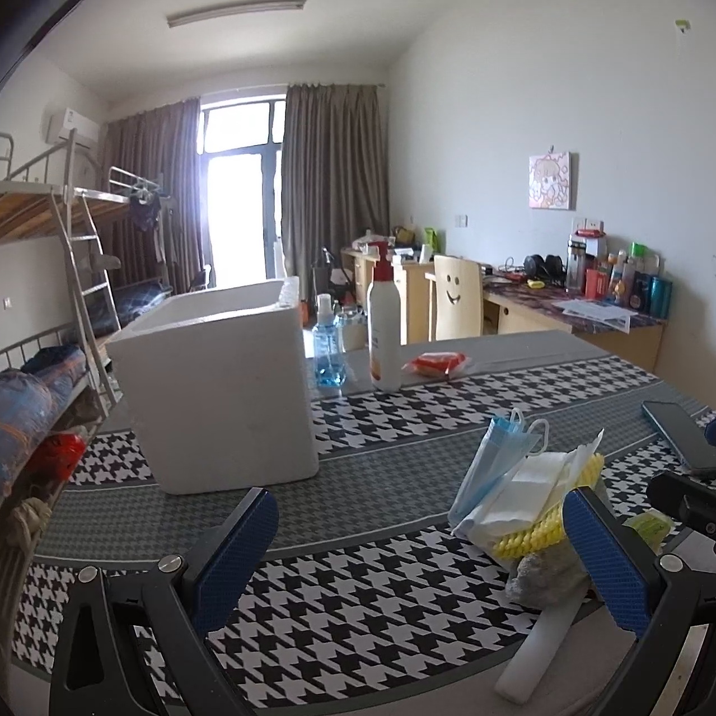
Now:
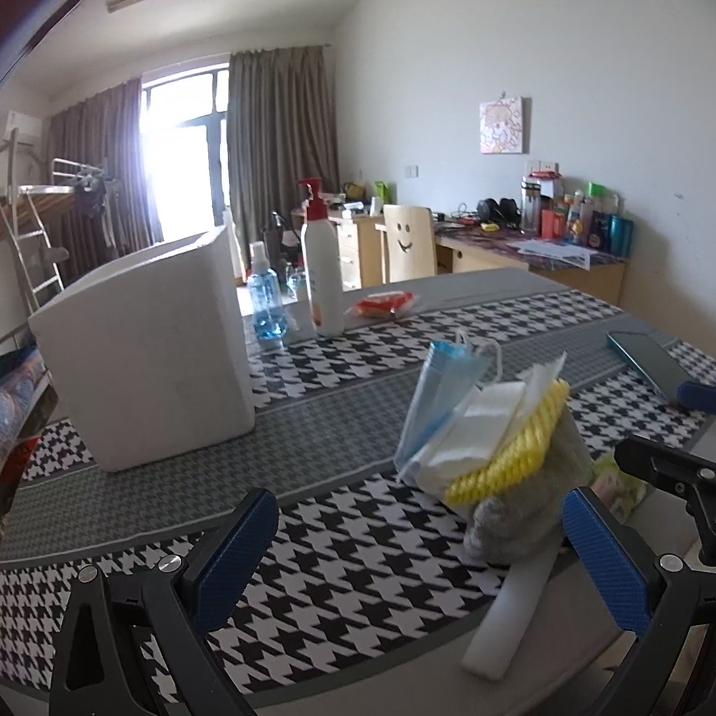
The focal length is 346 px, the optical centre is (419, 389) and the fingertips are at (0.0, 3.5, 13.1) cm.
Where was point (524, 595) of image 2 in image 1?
[551, 635]
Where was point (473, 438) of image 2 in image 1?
[520, 502]
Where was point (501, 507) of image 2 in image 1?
[540, 562]
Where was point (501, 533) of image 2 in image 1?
[539, 583]
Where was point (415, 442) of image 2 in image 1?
[469, 502]
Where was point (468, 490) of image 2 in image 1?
[514, 546]
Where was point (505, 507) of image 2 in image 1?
[543, 562]
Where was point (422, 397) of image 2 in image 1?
[479, 465]
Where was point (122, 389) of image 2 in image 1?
[198, 424]
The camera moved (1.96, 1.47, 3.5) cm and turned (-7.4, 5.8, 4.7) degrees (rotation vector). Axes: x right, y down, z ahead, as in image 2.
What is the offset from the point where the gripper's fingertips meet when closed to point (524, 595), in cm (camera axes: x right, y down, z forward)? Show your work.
Same point in image 1: (551, 635)
Lens distortion: too large to triangulate
Depth ≈ 14.8 cm
Right of the camera ≈ 5.4 cm
Down from the camera ≈ 10.6 cm
From the fingertips = (right, down, depth) − fingertips = (5.4, 10.6, 14.8) − (0.0, 3.5, 13.1) = (5.4, 7.1, 1.7) cm
Between the fingers? no
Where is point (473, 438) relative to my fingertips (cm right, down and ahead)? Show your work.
Same point in image 1: (520, 502)
Lens distortion: too large to triangulate
Depth ≈ 19.4 cm
Right of the camera = (x − centre x) × depth / focal length = (473 − 419) × 19.4 / 346 = 3.0 cm
Down from the camera = (y − centre y) × depth / focal length = (438 − 389) × 19.4 / 346 = 2.7 cm
From the fingertips = (right, down, depth) − fingertips = (3.0, 2.7, 19.4) − (0.0, 3.5, 13.1) = (3.0, -0.8, 6.3) cm
Between the fingers? no
